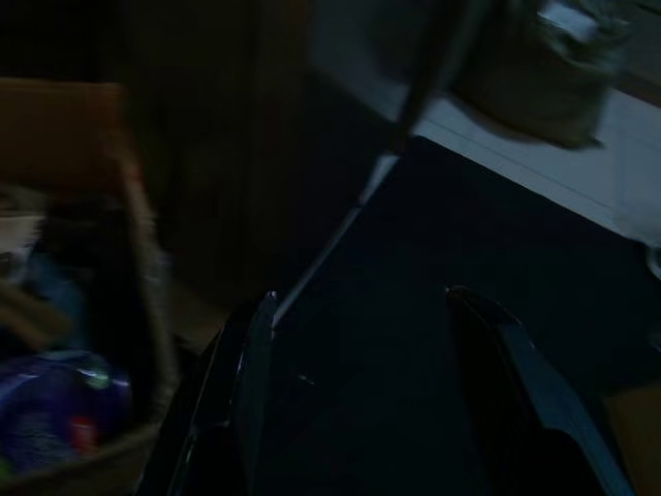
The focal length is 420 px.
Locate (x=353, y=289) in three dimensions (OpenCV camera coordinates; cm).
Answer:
(5.1, 10.2, 91.7)

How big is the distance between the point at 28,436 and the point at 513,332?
1.096 ft

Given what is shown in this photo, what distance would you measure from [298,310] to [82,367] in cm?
57.7

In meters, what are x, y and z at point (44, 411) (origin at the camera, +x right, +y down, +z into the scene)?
(-0.200, 0.118, 0.292)

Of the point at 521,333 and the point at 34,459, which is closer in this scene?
the point at 521,333

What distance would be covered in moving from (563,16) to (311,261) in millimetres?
1050

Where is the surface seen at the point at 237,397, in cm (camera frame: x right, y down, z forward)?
(-1.6, 2.7, 7.2)

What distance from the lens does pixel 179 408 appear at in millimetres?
71

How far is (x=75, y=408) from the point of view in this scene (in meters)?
0.301

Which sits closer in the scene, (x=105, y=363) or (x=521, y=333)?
(x=521, y=333)

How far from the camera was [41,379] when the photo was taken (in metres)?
0.297

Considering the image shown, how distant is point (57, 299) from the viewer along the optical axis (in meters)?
0.371

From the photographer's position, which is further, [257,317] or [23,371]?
[23,371]

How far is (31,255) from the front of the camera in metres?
0.381

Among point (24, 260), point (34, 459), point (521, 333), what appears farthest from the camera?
point (24, 260)

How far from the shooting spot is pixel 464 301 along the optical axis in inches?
3.94

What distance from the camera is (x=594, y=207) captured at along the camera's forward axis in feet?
4.090

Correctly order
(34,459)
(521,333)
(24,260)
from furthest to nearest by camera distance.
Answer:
(24,260) > (34,459) > (521,333)

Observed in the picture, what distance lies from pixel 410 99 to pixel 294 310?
0.530 metres

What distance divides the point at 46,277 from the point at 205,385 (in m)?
0.385

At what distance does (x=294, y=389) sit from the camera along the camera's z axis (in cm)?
78.8

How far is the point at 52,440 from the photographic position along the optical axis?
0.288 m
